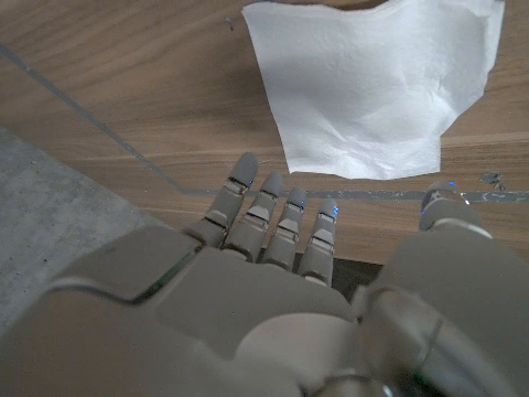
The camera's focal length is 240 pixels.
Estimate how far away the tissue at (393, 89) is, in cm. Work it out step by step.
True size ≈ 14.3 cm
Endpoints: (266, 89), (483, 89)
Size in the image = 483 − 266 = 217 px
Distance = focal length × true size / size in the image = 240 × 14.3 / 217 = 15.8 cm
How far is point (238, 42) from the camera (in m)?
0.16
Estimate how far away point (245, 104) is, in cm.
20.8
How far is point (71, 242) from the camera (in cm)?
45.7
